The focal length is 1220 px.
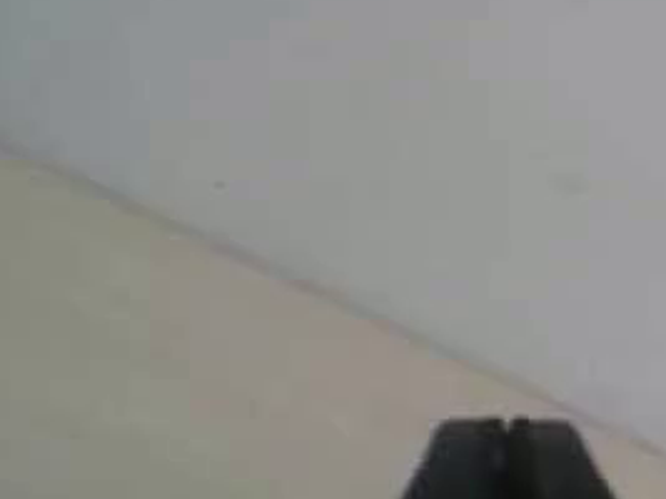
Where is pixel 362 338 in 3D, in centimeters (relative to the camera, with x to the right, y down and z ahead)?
(1.7, 4.9, 69.1)

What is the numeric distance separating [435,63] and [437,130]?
0.123 ft

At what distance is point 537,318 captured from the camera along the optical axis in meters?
0.693

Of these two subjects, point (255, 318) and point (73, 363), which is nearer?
point (73, 363)

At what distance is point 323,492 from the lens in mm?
546

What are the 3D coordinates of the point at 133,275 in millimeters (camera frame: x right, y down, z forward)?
(-98, 12, 633)

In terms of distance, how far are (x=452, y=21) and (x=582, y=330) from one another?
7.74 inches

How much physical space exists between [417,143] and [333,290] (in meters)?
0.100

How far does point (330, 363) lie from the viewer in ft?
2.124

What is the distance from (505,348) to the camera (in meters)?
0.703

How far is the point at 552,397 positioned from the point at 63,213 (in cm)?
29.0

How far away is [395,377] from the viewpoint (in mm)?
667

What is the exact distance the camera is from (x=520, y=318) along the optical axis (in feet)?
2.277

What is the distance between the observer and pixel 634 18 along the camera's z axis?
611mm

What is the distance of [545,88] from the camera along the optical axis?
0.633 meters

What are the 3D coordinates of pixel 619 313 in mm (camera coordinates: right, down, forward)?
(163, 37, 687)

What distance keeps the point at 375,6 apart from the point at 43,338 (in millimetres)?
227

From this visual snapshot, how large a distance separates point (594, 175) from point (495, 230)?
0.063m

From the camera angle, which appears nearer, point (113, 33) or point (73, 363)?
point (73, 363)

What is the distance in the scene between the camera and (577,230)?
26.26 inches

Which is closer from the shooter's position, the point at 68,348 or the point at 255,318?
the point at 68,348
